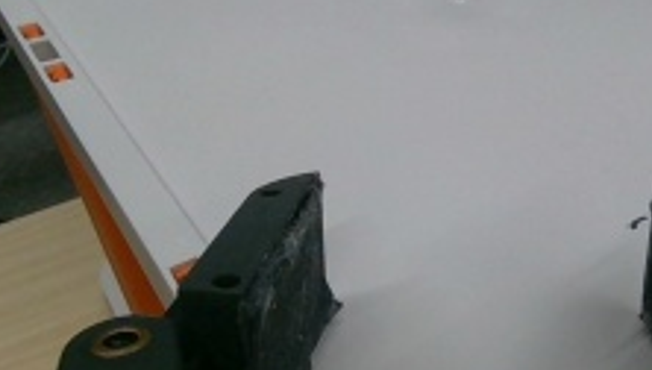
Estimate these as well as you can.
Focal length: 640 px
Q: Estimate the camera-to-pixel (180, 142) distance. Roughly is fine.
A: 14cm
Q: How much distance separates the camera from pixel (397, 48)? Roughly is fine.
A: 18cm
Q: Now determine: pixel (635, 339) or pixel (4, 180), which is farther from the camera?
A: pixel (4, 180)
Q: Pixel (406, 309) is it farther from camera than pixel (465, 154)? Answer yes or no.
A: no
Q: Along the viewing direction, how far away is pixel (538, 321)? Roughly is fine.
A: 9cm
